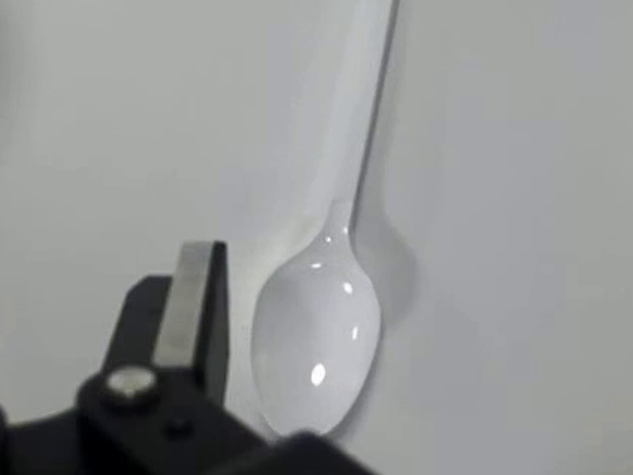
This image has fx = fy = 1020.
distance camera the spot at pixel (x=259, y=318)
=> Roughly 0.30 m
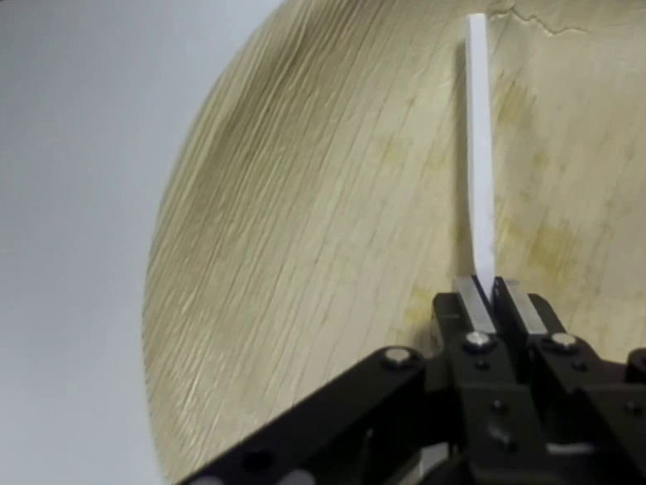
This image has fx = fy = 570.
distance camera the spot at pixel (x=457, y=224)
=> Roughly 0.17 m
